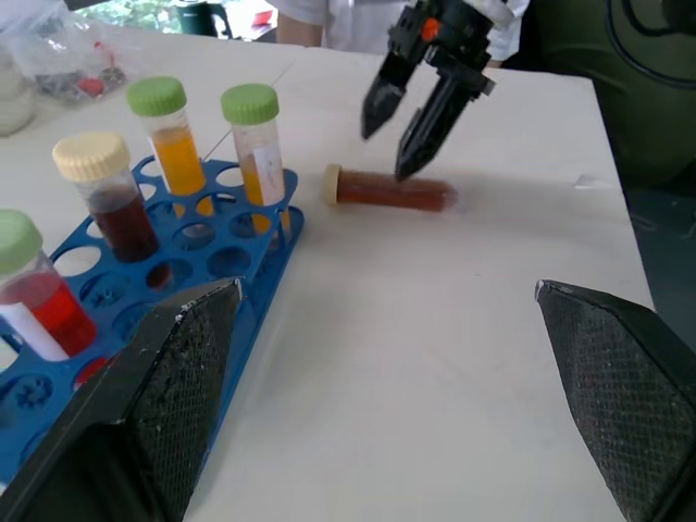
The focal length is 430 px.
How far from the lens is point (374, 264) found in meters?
0.33

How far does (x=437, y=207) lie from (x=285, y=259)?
13.2 cm

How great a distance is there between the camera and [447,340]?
0.908 feet

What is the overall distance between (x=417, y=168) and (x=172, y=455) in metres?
0.29

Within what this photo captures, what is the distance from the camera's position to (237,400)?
24.8 cm

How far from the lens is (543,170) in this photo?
420mm

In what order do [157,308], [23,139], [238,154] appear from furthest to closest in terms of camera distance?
[23,139] → [238,154] → [157,308]

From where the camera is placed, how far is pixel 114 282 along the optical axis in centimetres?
26.0

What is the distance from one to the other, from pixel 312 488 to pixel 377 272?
0.505 feet

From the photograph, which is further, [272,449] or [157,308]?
[272,449]

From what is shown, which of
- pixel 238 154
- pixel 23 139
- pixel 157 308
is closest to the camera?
pixel 157 308

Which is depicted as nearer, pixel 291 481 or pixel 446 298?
pixel 291 481

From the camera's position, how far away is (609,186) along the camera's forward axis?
1.332ft

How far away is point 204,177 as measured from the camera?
321mm

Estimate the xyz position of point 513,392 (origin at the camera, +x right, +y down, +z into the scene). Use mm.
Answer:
(97, 76, 251)

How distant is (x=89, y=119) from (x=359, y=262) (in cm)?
37.7

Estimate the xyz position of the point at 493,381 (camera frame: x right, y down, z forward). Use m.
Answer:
(0.087, 0.071, 0.257)

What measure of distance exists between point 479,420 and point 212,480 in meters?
0.14

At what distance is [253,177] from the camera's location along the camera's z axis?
287 mm

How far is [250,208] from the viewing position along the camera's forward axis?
301mm

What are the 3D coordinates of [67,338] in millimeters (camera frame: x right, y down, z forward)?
(-140, 39, 215)

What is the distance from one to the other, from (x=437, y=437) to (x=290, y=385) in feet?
0.29

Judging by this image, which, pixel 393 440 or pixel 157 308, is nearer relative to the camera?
pixel 157 308
